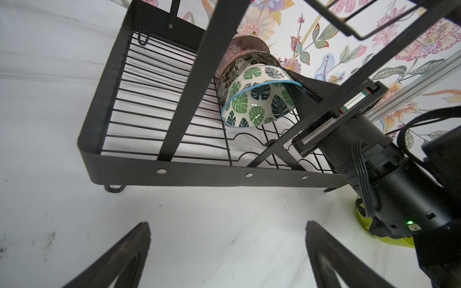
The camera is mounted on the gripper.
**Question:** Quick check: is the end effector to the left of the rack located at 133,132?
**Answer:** no

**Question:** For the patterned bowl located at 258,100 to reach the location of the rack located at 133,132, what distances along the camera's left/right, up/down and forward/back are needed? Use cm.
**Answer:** 17.5 cm to the left, then 5.5 cm down, then 6.8 cm back

